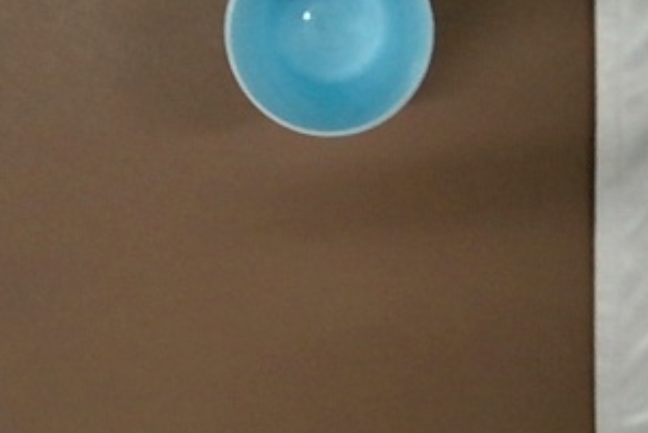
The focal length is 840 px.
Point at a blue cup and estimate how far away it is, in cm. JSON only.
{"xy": [328, 14], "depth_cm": 37.8}
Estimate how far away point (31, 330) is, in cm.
43.2
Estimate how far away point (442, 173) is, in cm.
39.8
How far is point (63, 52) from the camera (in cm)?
39.5
